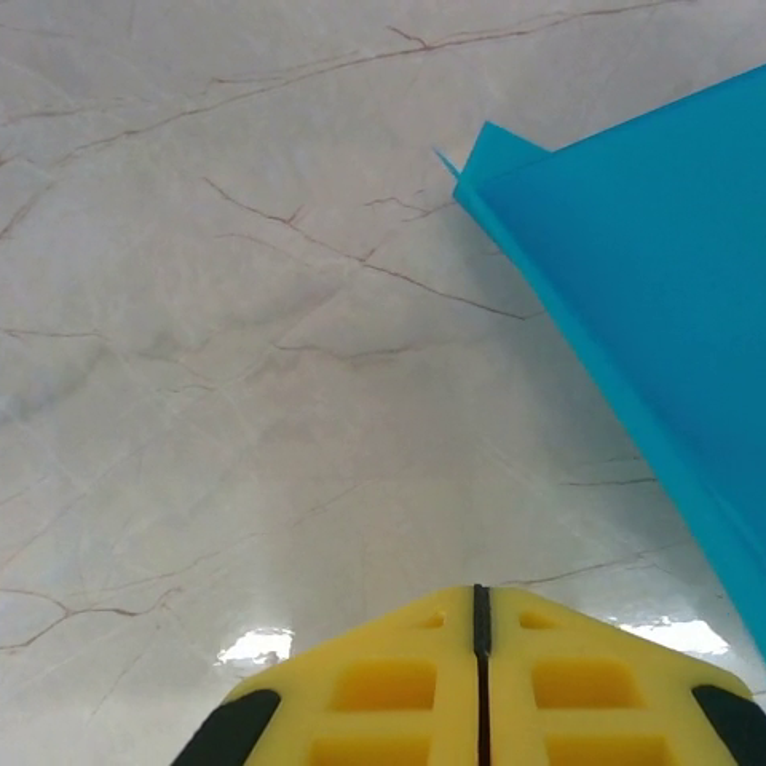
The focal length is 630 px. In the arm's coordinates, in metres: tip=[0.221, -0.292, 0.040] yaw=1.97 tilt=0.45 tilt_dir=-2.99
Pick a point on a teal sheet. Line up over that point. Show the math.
Teal sheet: at (765, 256)
Where the gripper would land: (466, 571)
Offset right in the image ~ 0.057 m
Offset up in the image ~ 0.060 m
Image right, in the arm's axes = (cos(yaw), sin(yaw)) = (cos(1.97), sin(1.97)) = (-0.389, 0.921)
Image up, in the arm's axes = (-sin(yaw), cos(yaw)) = (-0.921, -0.389)
Move = offset right * image right + offset up * image up = 0.057 * (-0.389, 0.921) + 0.060 * (-0.921, -0.389) = (-0.077, 0.029) m
New position = tip + move = (0.221, -0.292) + (-0.077, 0.029) = (0.144, -0.263) m
Distance to move = sqrt((-0.077)**2 + 0.029**2) = 0.082 m
Already lined up (within 0.02 m)? 0.082 >= 0.02, so no
